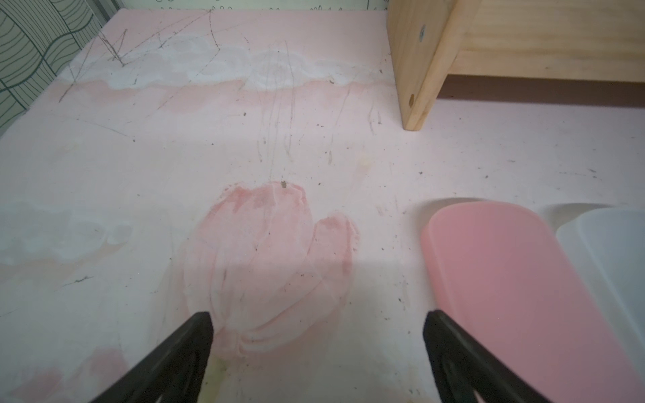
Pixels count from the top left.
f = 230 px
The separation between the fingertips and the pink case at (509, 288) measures 4.7 inches.
